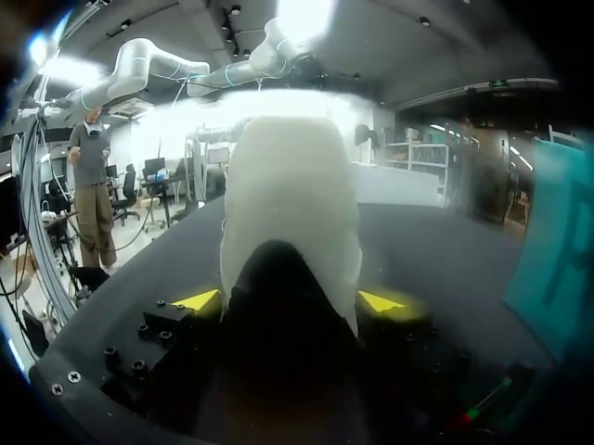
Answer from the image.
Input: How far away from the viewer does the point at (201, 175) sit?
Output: 2.055 metres.
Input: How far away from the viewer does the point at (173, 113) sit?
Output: 3.548 metres.
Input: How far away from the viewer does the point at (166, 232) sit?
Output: 0.280 metres.
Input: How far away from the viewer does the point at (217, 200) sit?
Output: 0.515 metres.
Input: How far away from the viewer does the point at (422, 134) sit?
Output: 3.052 metres.
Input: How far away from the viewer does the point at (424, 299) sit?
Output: 0.126 metres.
